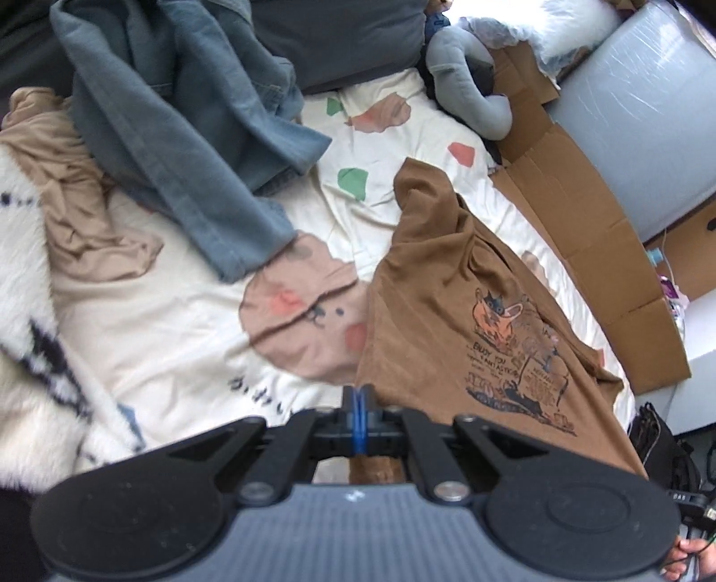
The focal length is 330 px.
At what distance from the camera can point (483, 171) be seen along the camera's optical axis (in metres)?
0.616

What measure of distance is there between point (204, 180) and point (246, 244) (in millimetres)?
85

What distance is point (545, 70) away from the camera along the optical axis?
0.513m

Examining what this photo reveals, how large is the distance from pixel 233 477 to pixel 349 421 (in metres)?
0.046

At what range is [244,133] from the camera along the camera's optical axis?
12.99 inches

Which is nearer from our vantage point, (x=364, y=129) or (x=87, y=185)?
(x=87, y=185)

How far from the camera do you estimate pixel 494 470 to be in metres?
0.064

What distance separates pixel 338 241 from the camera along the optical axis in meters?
0.425

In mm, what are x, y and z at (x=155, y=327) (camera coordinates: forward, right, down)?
(284, -199, 12)

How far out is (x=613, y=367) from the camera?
2.052ft

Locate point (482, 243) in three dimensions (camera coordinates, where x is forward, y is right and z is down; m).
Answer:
(0.471, 0.194, -0.109)

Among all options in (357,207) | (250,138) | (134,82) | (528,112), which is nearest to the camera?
(134,82)

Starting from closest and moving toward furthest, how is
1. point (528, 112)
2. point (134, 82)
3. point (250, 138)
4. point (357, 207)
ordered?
point (134, 82) → point (250, 138) → point (357, 207) → point (528, 112)

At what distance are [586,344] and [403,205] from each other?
51.7cm

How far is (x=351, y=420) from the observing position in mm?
106

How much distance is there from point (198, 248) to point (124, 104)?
184 mm

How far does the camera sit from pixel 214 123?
0.303 metres

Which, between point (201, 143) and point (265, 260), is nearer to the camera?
point (201, 143)

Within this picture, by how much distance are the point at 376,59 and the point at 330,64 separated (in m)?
0.095

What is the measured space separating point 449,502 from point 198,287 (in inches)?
12.90

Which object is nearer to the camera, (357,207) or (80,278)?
(80,278)

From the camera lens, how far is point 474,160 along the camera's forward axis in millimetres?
594

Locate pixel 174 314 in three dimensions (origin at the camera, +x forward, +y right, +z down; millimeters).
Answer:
(297, -182, 0)
